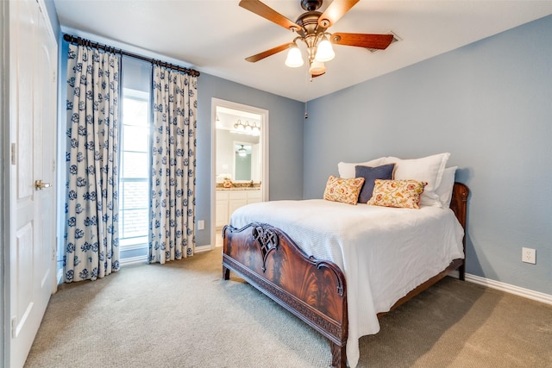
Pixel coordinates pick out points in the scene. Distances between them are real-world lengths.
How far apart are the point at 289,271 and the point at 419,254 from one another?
1.02 metres

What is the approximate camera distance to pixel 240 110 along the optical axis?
3611 mm

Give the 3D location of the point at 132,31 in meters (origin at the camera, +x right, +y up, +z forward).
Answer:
(-1.40, 1.49, 2.33)

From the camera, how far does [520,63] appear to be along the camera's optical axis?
2170mm

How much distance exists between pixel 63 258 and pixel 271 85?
3.28 m

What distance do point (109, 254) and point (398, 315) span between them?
2.72 metres

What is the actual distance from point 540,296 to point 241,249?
2.59 m

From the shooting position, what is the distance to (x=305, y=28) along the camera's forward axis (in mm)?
1858

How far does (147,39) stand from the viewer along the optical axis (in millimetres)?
2461

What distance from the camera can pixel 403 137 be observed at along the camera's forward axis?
3023 mm

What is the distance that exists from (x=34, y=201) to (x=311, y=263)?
172cm

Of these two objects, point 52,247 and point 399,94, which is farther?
point 399,94

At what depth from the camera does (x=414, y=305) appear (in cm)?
193

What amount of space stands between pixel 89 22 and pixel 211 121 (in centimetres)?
150

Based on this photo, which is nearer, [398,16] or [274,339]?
[274,339]

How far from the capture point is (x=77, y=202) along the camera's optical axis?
230 centimetres

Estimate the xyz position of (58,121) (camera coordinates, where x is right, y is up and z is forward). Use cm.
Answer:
(-206, 59, 226)

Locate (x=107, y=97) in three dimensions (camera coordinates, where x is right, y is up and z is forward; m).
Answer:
(-1.73, 0.89, 2.46)

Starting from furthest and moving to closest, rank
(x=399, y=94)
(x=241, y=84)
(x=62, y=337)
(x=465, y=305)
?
(x=241, y=84) → (x=399, y=94) → (x=465, y=305) → (x=62, y=337)

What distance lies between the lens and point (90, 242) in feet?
7.77

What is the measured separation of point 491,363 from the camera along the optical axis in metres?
1.32

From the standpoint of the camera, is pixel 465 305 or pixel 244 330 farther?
pixel 465 305

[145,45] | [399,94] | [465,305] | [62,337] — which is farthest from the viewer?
[399,94]
